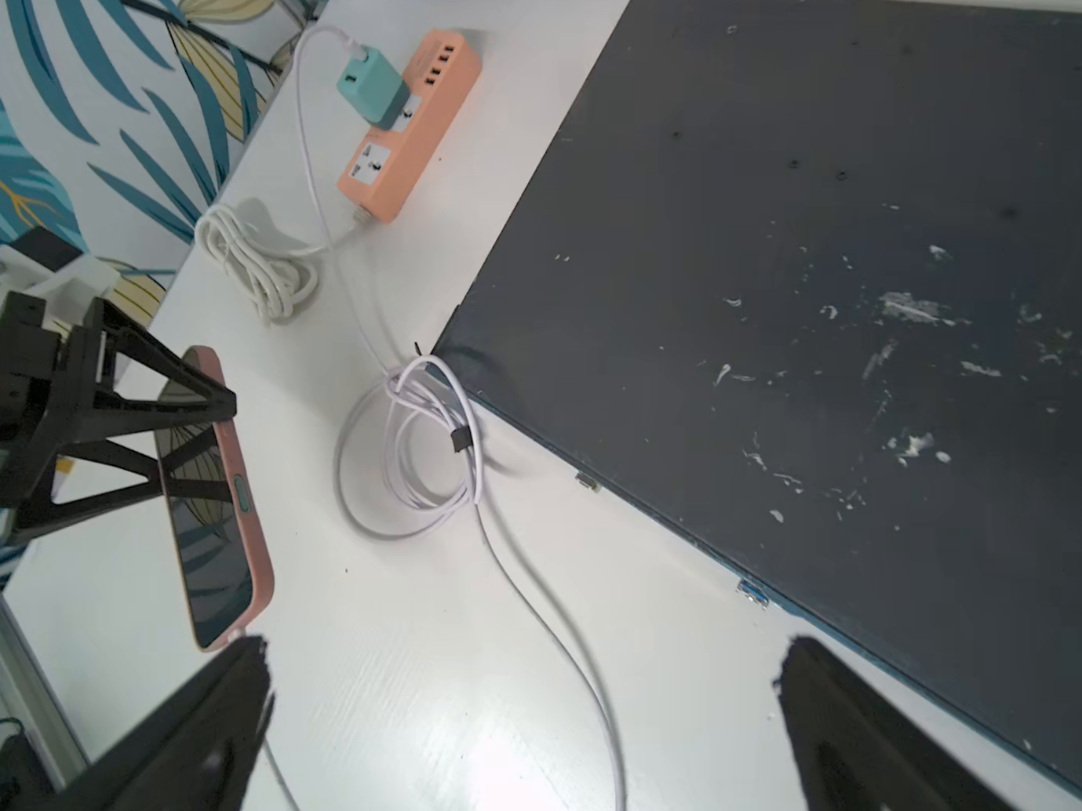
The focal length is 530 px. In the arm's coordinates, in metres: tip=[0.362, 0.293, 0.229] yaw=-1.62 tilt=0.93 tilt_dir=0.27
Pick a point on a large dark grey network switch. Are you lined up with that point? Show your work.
Large dark grey network switch: at (923, 267)
Where the gripper would land if lowered straight down: (686, 627)
Offset right in the image ≈ 0.127 m
Offset up in the image ≈ 0.142 m
Image right, in the arm's axes = (cos(yaw), sin(yaw)) = (cos(-1.62), sin(-1.62)) = (-0.049, -0.999)
Image up, in the arm's axes = (-sin(yaw), cos(yaw)) = (0.999, -0.049)
Move = offset right × image right + offset up × image up = 0.127 × (-0.049, -0.999) + 0.142 × (0.999, -0.049) = (0.136, -0.134) m
Goal = tip + move = (0.362, 0.293) + (0.136, -0.134) = (0.498, 0.159) m
Length of the move = √(0.136² + (-0.134)²) = 0.191 m
Lined up (within 0.02 m)? 0.191 ≥ 0.02, so no
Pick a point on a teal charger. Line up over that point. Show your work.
Teal charger: at (371, 90)
Where the gripper would land if lowered straight down: (686, 627)
Offset right in the image ≈ -0.191 m
Offset up in the image ≈ 0.359 m
Image right, in the arm's axes = (cos(yaw), sin(yaw)) = (cos(-1.62), sin(-1.62)) = (-0.049, -0.999)
Image up, in the arm's axes = (-sin(yaw), cos(yaw)) = (0.999, -0.049)
Move = offset right × image right + offset up × image up = -0.191 × (-0.049, -0.999) + 0.359 × (0.999, -0.049) = (0.368, 0.173) m
Goal = tip + move = (0.362, 0.293) + (0.368, 0.173) = (0.730, 0.466) m
Length of the move = √(0.368² + 0.173²) = 0.407 m
Lined up already (within 0.02 m)? 0.407 ≥ 0.02, so no
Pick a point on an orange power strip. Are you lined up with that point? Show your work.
Orange power strip: at (413, 128)
Where the gripper would land if lowered straight down: (686, 627)
Offset right in the image ≈ -0.174 m
Offset up in the image ≈ 0.348 m
Image right, in the arm's axes = (cos(yaw), sin(yaw)) = (cos(-1.62), sin(-1.62)) = (-0.049, -0.999)
Image up, in the arm's axes = (-sin(yaw), cos(yaw)) = (0.999, -0.049)
Move = offset right × image right + offset up × image up = -0.174 × (-0.049, -0.999) + 0.348 × (0.999, -0.049) = (0.356, 0.157) m
Goal = tip + move = (0.362, 0.293) + (0.356, 0.157) = (0.718, 0.450) m
Length of the move = √(0.356² + 0.157²) = 0.389 m
Lined up (within 0.02 m)? 0.389 ≥ 0.02, so no
